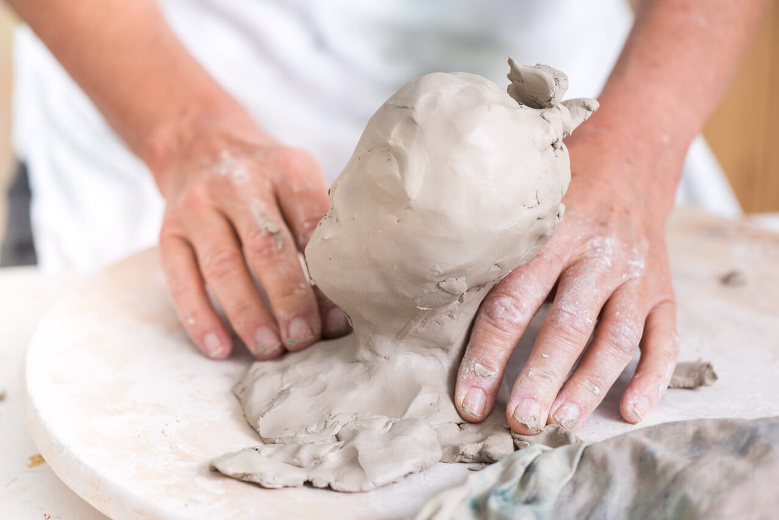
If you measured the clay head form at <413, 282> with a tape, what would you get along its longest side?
around 0.24 meters
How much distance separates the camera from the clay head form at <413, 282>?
around 0.54 meters
